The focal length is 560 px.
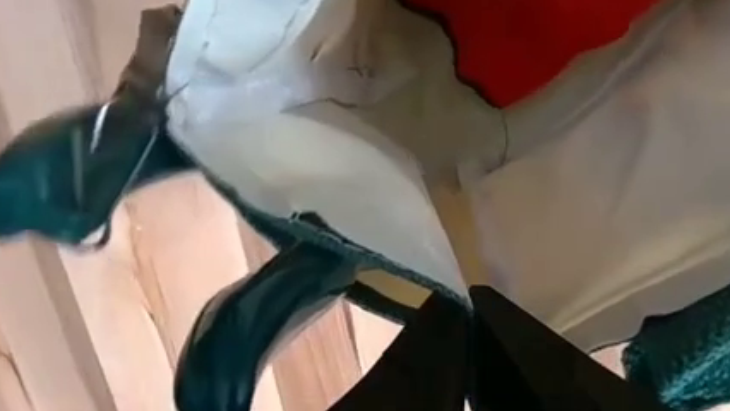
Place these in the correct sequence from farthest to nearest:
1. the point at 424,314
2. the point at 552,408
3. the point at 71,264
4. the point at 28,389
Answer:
the point at 28,389 → the point at 71,264 → the point at 424,314 → the point at 552,408

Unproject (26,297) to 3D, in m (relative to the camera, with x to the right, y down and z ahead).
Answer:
(-0.165, 0.045, 0.288)

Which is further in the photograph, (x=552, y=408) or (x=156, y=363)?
(x=156, y=363)

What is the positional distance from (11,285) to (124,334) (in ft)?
0.19

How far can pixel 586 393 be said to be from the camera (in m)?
0.06

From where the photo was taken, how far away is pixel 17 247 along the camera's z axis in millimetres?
278

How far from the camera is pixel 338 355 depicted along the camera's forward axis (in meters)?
0.28

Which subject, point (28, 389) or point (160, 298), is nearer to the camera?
point (160, 298)

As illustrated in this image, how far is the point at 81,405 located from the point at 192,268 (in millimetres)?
110

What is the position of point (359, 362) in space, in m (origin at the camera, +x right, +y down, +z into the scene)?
(-0.002, 0.078, 0.279)

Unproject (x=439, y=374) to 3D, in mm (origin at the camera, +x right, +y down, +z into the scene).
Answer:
(9, 21, 68)

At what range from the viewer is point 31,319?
29.2 cm

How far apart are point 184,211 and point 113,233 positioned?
37 mm

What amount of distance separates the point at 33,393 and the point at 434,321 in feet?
0.99

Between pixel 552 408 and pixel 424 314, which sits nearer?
pixel 552 408

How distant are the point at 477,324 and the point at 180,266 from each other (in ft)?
0.69

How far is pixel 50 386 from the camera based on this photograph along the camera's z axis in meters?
0.31

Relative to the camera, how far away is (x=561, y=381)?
0.214 ft

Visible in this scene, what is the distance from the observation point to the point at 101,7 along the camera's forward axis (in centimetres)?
23.2

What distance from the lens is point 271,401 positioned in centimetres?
29.3

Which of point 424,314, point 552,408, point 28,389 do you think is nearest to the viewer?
point 552,408

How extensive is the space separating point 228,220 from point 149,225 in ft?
0.12

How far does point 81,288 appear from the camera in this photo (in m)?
0.28
